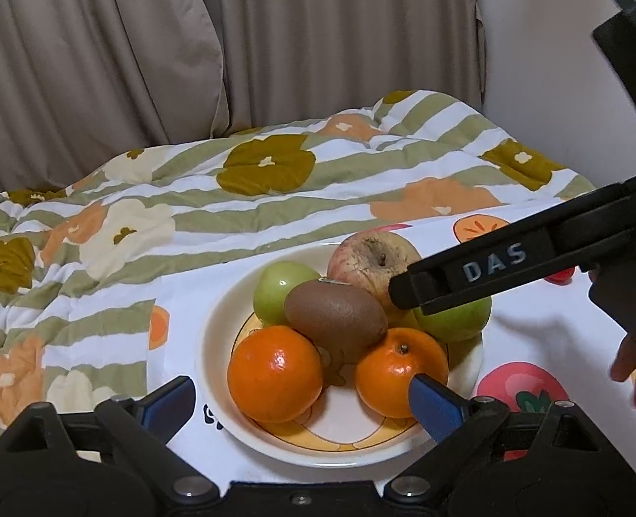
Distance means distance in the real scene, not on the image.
The estimated distance from point (65, 78) to point (184, 320) is 118cm.
The estimated distance from point (556, 259) to point (248, 426) is 18cm.
The estimated distance from point (591, 359) to point (377, 125) is 110cm.
From where the picture was taken, point (377, 125) is about 120cm away.
Point (556, 259) appears at a camera distance of 10cm.
